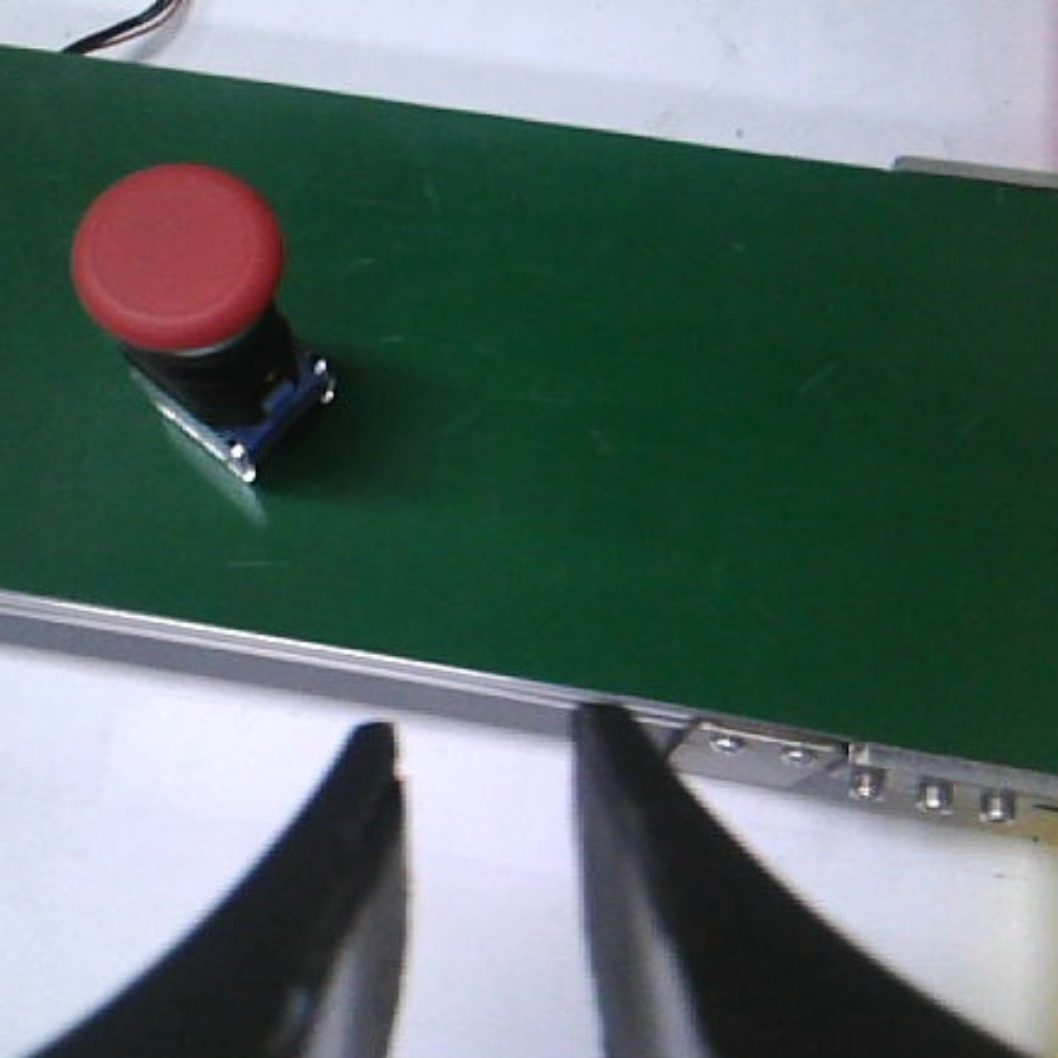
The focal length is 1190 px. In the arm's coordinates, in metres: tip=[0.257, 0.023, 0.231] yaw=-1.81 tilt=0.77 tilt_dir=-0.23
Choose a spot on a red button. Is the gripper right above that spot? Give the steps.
Red button: pixel (176, 254)
Spot straight below the gripper: (518, 935)
Error right in the image ≈ -0.055 m
Error up in the image ≈ 0.102 m
Image right, in the arm's axes = (cos(yaw), sin(yaw)) = (cos(-1.81), sin(-1.81)) = (-0.237, -0.972)
Image up, in the arm's axes = (-sin(yaw), cos(yaw)) = (0.972, -0.237)
Move = error right × image right + error up × image up = -0.055 × (-0.237, -0.972) + 0.102 × (0.972, -0.237) = (0.112, 0.029) m
Goal = tip + move = (0.257, 0.023) + (0.112, 0.029) = (0.369, 0.052) m
Distance to move = √(0.112² + 0.029²) = 0.116 m
Lined up (within 0.02 m)? 0.116 ≥ 0.02, so no
